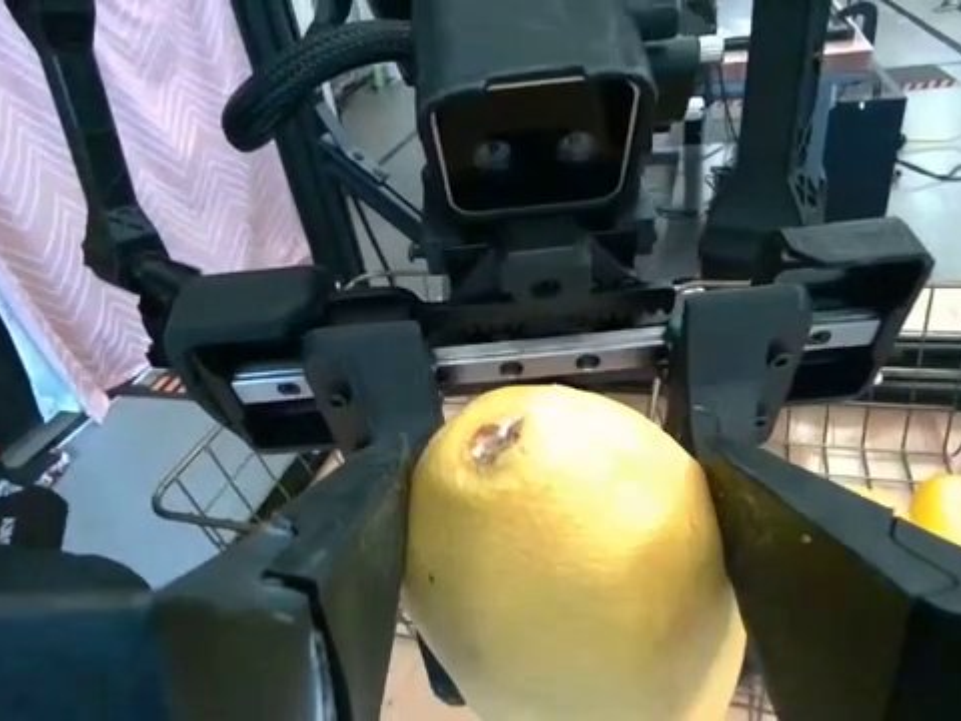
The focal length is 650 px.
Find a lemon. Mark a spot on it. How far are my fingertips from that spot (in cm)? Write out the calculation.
Where the fingertips would meet: pixel (555, 468), depth ≈ 10.9 cm
Lemon: pixel (569, 601), depth ≈ 8.2 cm
Ahead = object depth - fingertip depth = 8.2 - 10.9 = -2.7 cm
Right of the fingertips ≈ -0.1 cm
Down from the fingertips ≈ 1.2 cm
Straight-line distance = √(ahead² + right² + down²) = √((-2.7)² + (-0.1)² + 1.2²) = 3.0 cm
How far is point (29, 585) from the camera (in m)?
0.563
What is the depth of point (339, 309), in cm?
16.4
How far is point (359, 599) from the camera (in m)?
0.077
